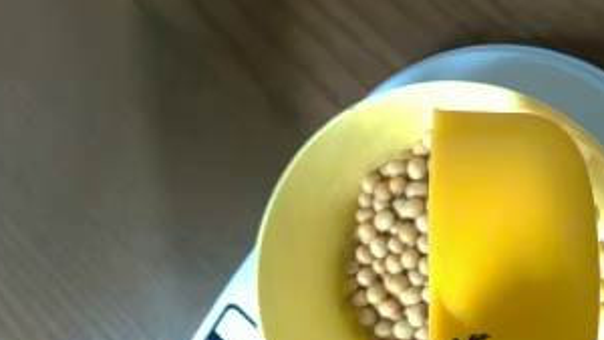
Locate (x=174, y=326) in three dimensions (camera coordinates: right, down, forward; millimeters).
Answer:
(-58, 74, 322)

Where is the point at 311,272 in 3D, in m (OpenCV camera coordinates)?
(0.004, 0.034, 0.220)

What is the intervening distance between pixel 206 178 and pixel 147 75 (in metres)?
0.058

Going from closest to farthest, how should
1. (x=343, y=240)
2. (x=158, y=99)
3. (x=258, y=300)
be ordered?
(x=258, y=300)
(x=343, y=240)
(x=158, y=99)

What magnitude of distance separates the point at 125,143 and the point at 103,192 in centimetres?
2.7

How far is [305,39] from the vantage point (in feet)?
0.956

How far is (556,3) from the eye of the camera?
24.3 centimetres

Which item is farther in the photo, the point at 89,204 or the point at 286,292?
the point at 89,204

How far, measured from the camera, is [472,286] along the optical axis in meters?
0.111

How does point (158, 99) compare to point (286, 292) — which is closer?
point (286, 292)

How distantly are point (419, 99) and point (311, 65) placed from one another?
108 mm

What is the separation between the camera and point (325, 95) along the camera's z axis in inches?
11.31

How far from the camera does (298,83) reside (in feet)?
0.960

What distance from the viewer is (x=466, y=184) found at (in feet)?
0.386

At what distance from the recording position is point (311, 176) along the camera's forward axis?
8.13 inches

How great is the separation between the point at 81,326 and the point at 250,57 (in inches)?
6.31

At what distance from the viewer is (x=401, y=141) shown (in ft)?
0.706

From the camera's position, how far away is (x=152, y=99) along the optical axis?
327 mm

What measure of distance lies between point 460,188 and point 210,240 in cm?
20.9

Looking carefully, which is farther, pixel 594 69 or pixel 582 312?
pixel 594 69

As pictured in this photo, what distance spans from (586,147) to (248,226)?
173 millimetres

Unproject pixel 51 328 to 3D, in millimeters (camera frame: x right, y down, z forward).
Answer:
(-124, 81, 354)

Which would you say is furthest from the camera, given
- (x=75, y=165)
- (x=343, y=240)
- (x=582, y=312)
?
(x=75, y=165)
